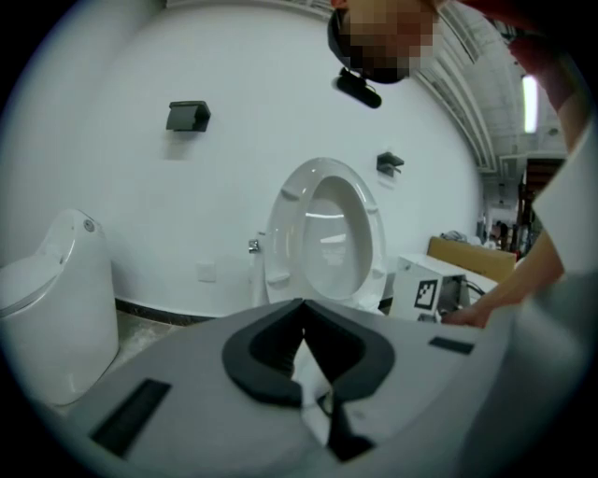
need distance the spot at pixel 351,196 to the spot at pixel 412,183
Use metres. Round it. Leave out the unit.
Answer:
0.95
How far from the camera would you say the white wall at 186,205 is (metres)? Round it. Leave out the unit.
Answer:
0.52
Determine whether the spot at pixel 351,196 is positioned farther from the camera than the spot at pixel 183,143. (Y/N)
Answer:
N
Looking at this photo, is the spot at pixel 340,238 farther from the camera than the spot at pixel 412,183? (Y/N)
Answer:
N
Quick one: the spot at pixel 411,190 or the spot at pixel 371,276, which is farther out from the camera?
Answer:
spot at pixel 411,190
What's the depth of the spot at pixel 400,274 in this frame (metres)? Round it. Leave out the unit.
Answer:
0.76
